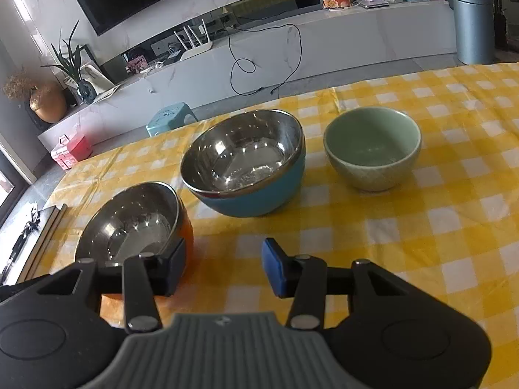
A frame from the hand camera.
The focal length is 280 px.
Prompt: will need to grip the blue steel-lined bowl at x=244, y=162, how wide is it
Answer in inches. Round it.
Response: Looks like 5 inches.

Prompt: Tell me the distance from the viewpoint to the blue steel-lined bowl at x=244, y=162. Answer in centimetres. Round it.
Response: It's roughly 29 centimetres from the lens.

